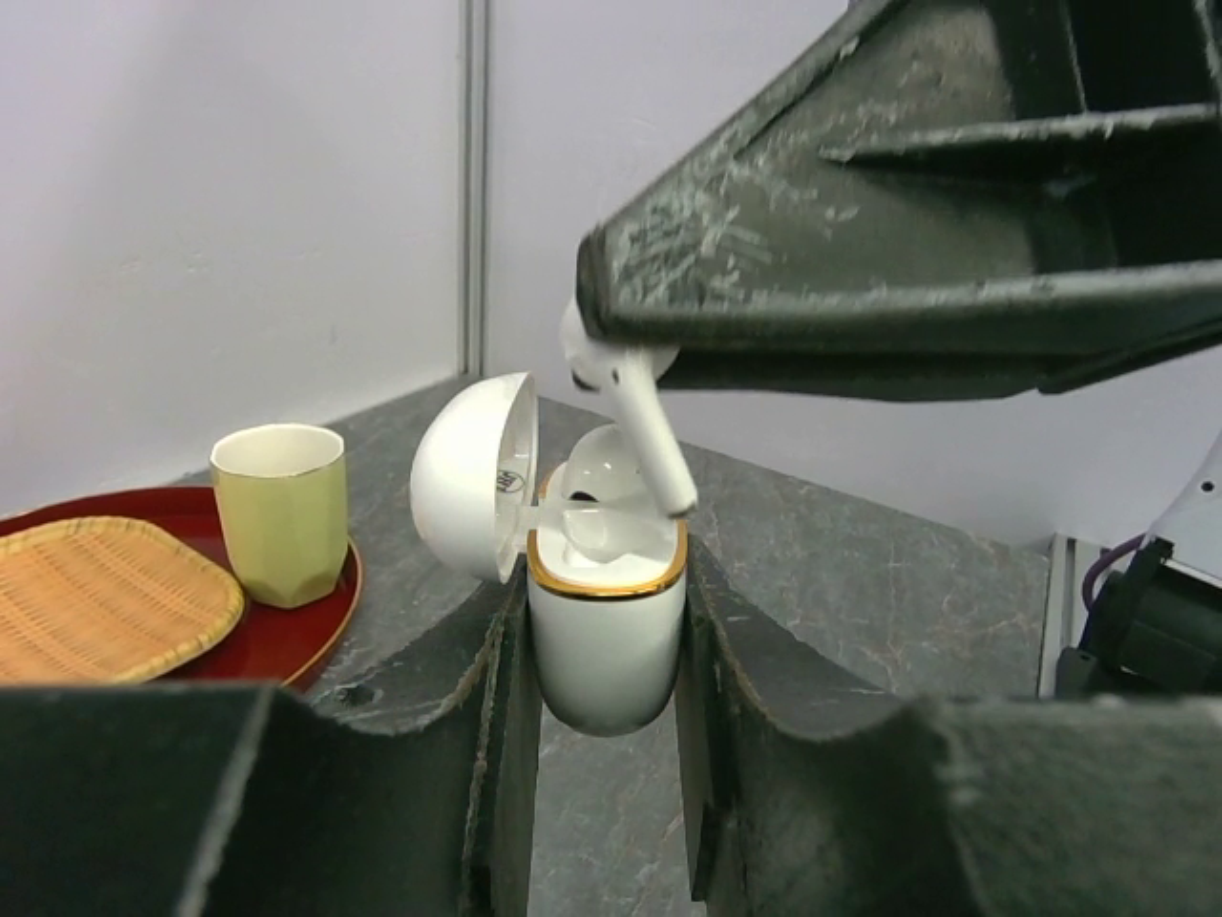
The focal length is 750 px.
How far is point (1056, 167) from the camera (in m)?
0.099
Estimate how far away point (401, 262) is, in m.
0.874
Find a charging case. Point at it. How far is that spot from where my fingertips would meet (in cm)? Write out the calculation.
Where the fingertips would meet: at (613, 556), depth ≈ 14.9 cm
Charging case: at (604, 616), depth ≈ 9.7 cm
Ahead = object depth − fingertip depth = 9.7 − 14.9 = -5.2 cm
Right of the fingertips ≈ -0.1 cm
Down from the fingertips ≈ 0.1 cm
Straight-line distance = √(ahead² + right² + down²) = √((-5.2)² + (-0.1)² + 0.1²) = 5.2 cm
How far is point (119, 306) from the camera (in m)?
0.621
